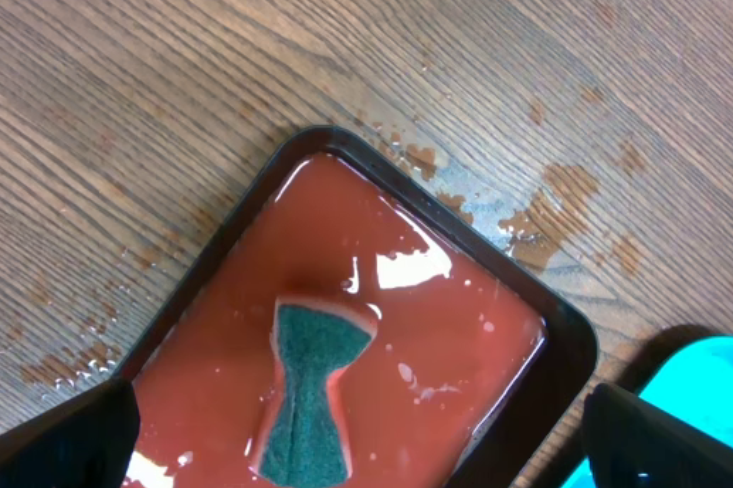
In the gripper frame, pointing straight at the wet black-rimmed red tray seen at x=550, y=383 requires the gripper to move down.
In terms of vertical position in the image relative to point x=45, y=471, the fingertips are further up.
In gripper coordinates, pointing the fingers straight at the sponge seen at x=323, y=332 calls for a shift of 2cm left and 7cm down.
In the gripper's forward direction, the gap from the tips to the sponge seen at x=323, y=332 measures 11cm.
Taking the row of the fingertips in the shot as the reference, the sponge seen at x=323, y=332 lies above it.
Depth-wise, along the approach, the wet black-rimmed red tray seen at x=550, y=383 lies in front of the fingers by 12cm.
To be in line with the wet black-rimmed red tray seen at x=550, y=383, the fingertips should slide 10cm right.
